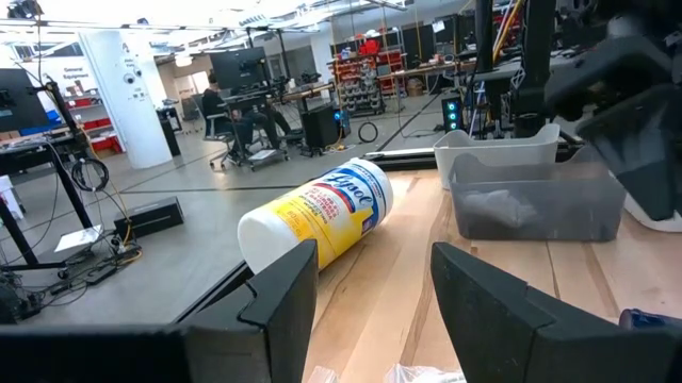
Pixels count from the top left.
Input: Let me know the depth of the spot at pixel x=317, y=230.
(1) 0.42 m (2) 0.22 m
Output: (1)
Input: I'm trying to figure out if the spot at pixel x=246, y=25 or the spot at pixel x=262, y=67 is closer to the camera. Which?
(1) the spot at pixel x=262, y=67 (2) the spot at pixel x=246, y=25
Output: (1)
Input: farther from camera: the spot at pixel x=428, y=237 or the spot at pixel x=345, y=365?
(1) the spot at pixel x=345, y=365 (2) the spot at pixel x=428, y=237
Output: (2)
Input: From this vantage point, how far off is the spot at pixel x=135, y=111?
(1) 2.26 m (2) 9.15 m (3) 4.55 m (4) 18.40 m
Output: (3)
